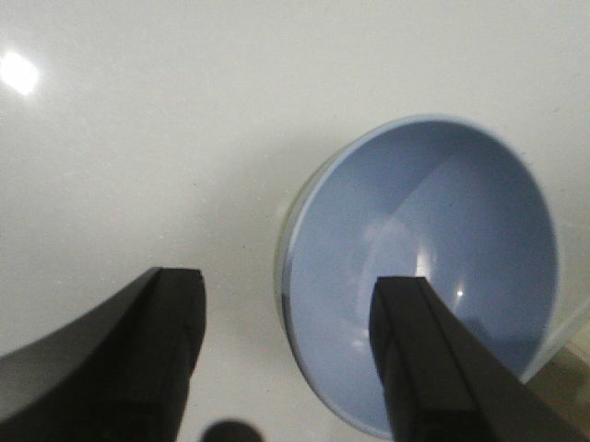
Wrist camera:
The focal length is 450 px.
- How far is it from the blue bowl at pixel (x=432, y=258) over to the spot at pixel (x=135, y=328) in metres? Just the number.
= 0.19
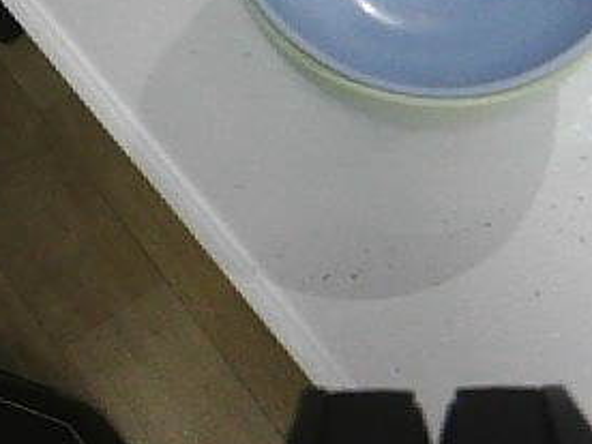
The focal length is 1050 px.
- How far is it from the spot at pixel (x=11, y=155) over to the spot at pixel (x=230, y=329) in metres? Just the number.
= 0.32
